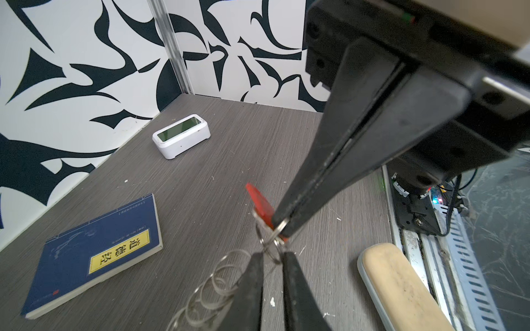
Nudging the blue book located at 103,246 so it sits nearer the image's vertical centre line means moving it which way, right or left?
Right.
If only the left half of the picture were kept, would the yellow label located at 137,242 be cropped out?
No.
